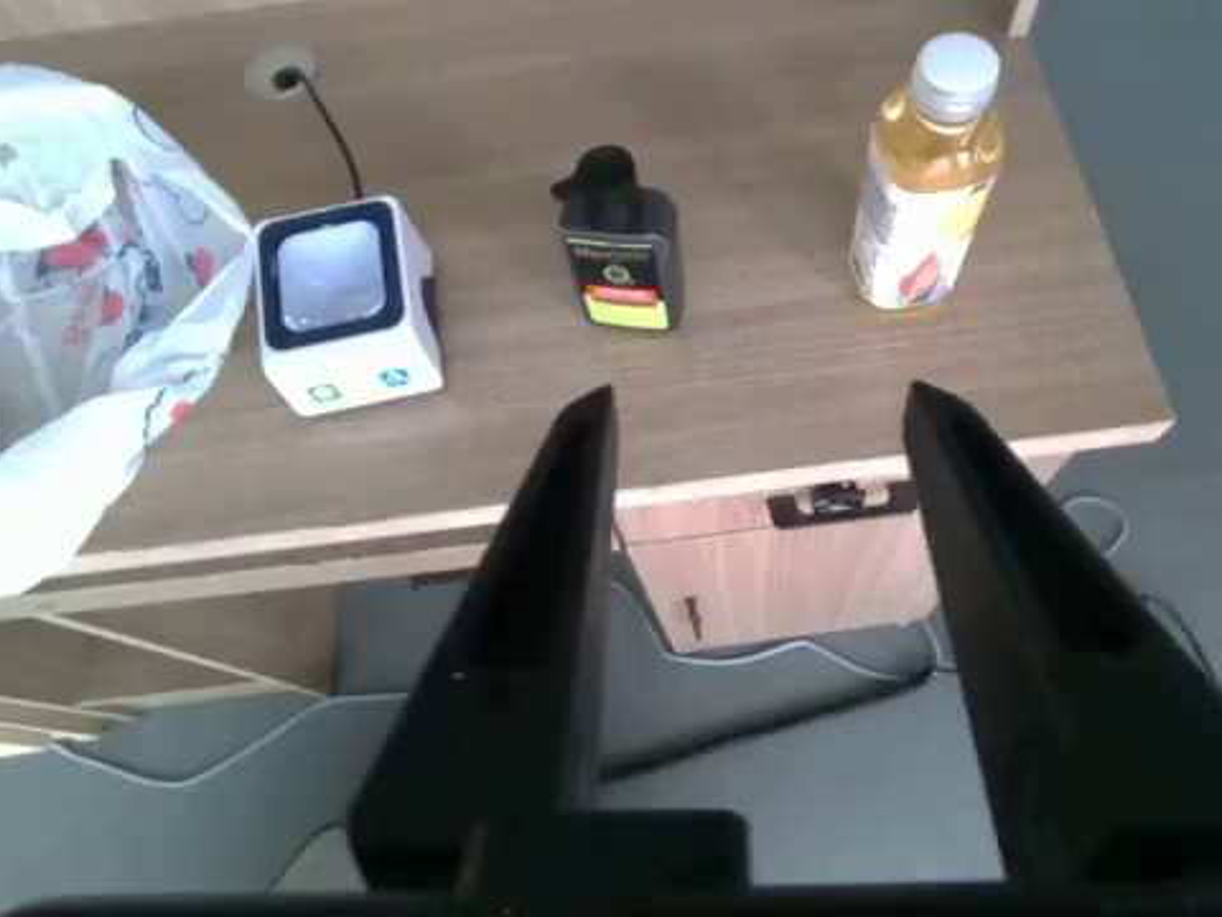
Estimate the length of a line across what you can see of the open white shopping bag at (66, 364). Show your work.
Actual size ≈ 31.1 cm
Edges: (66, 77), (66, 564)
Apparent size = 564 - 77 = 487 px
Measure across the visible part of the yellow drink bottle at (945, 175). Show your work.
Actual size ≈ 6.9 cm
Edges: (867, 161), (995, 184)
Apparent size = √((995 - 867)² + (184 - 161)²) = 130 px
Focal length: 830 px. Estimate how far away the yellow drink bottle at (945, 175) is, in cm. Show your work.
Distance from the camera = focal length × actual size / apparent size = 830 × 6.9 / 130 = 44.1 cm
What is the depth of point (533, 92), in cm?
65.5
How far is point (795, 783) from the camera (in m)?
1.091
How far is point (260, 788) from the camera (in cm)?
112.7
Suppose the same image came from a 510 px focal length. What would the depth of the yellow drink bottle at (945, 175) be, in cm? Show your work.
Distance from the camera = focal length × actual size / apparent size = 510 × 6.9 / 130 = 27.1 cm
